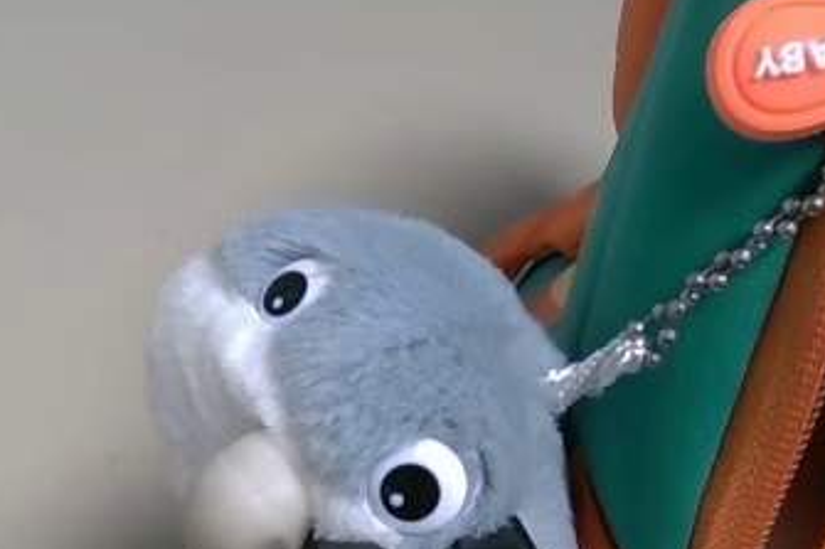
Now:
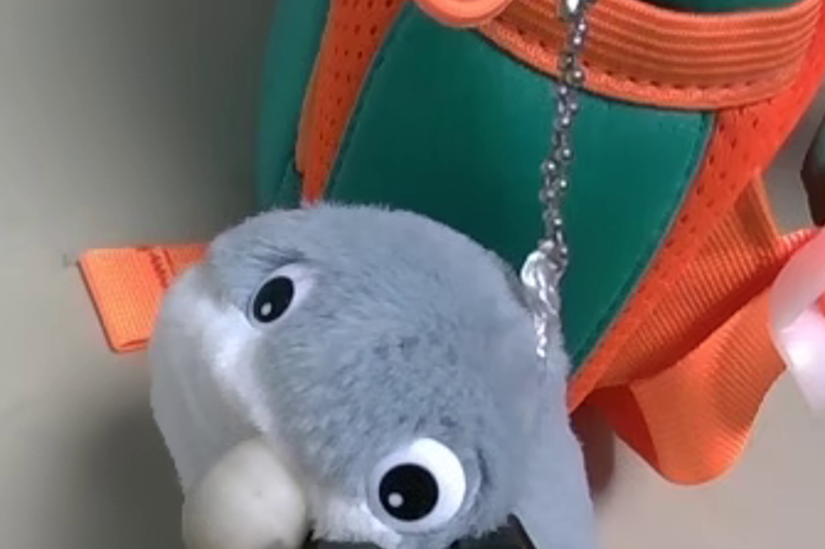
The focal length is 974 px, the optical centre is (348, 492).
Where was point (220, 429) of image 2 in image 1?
moved
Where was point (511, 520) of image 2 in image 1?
on the gripper
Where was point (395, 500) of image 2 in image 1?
moved
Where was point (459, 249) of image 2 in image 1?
moved
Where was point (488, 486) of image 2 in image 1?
moved
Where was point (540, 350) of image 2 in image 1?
moved
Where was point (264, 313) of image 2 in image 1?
moved
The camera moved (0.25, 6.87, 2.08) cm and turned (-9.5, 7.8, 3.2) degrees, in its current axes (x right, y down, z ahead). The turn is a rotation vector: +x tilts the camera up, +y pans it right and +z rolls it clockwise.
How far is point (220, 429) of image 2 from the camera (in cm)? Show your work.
In image 1: it moved, so can't triangulate
Depth by eye ≈ 11.8 cm
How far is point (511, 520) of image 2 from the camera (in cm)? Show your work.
In image 1: it moves with the camera, so can't triangulate
Depth by eye ≈ 11.5 cm
